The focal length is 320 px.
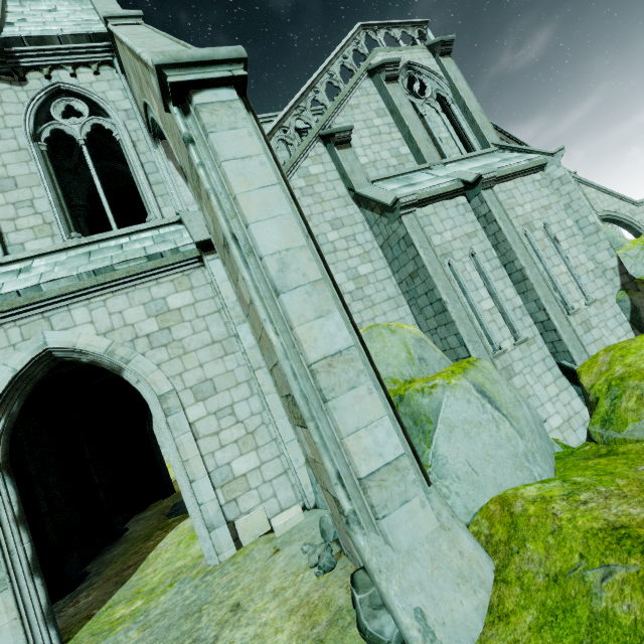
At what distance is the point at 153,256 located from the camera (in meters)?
6.74

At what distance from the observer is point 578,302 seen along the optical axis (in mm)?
10438

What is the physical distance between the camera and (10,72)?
7.82 metres

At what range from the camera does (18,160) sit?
746 cm

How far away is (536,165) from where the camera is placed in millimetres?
11375

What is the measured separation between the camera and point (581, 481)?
9.54 ft

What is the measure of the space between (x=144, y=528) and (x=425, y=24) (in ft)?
73.3

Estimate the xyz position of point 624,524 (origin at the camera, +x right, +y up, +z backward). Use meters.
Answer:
(2.08, -1.40, -2.22)

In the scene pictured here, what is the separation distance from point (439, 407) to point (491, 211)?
8322mm

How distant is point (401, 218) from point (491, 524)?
750 centimetres

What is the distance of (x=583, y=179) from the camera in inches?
736

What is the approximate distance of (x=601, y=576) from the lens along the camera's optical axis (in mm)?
2062

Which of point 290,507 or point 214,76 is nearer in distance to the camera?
point 214,76

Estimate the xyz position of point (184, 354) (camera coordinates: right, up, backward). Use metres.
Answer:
(-2.83, -0.67, -6.63)

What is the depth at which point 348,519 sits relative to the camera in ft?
9.30

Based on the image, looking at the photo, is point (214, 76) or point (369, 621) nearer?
point (369, 621)

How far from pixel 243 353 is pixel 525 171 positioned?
1155 centimetres

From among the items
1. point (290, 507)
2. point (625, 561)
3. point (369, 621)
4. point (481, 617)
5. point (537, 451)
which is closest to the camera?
point (625, 561)

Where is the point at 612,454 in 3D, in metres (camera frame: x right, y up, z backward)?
(3.43, -1.56, -3.80)

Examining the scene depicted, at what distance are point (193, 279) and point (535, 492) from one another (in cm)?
678

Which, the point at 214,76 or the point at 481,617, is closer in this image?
the point at 481,617

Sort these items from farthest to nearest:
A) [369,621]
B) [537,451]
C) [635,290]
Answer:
[635,290]
[537,451]
[369,621]

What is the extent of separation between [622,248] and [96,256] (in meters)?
16.8
